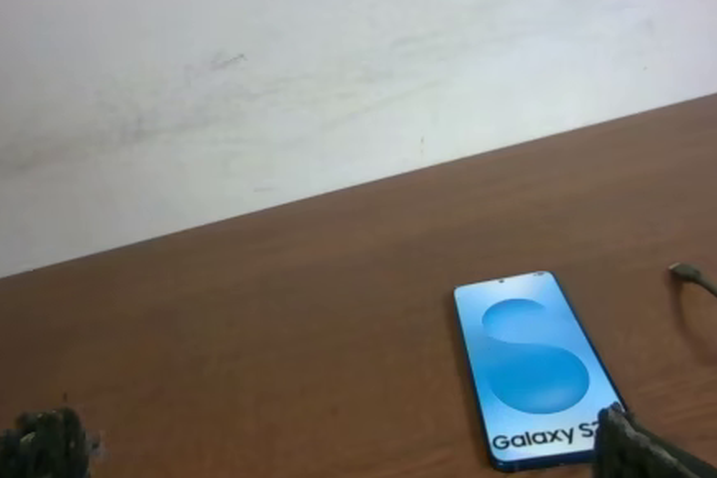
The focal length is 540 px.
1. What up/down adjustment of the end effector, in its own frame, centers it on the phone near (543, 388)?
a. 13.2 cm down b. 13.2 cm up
a
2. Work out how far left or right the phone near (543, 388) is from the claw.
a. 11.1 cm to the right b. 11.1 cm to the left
a
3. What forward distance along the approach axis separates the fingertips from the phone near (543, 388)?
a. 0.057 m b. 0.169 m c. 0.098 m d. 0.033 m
b
